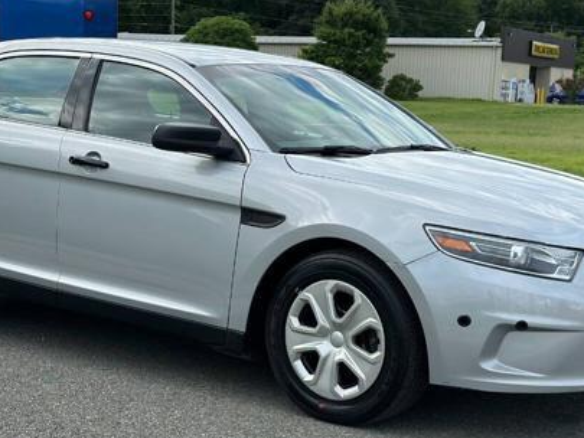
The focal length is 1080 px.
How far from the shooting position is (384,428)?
16.0ft

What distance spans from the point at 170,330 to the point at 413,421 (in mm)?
1247

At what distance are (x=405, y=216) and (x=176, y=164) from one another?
3.97 feet

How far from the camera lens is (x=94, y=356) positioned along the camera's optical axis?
5.95 metres

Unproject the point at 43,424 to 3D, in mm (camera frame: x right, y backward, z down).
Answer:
(-1105, -4760, 915)

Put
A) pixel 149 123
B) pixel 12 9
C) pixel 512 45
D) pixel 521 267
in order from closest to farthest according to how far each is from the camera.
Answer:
pixel 521 267 → pixel 149 123 → pixel 12 9 → pixel 512 45

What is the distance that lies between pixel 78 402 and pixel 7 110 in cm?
181

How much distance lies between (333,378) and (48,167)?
1927 millimetres

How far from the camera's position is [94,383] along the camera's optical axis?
5419 mm

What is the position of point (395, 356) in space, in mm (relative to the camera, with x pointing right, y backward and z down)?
(445, -4645, 591)

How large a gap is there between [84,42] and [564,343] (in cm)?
311

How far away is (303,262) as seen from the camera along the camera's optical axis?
16.0 feet

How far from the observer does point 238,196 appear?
5.03 meters

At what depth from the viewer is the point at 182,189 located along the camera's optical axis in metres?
5.17

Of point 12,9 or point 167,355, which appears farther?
point 12,9

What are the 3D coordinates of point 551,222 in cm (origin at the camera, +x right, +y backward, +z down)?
(109, -461, 2)

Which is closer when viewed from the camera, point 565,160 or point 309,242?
point 309,242

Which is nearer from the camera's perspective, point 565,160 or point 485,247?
point 485,247

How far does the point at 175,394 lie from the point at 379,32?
45.8 meters

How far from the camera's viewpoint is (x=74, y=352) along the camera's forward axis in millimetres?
6024

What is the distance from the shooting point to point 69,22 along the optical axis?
42.5ft

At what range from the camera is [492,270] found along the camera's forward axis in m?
4.50

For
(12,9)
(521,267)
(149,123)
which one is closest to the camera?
(521,267)
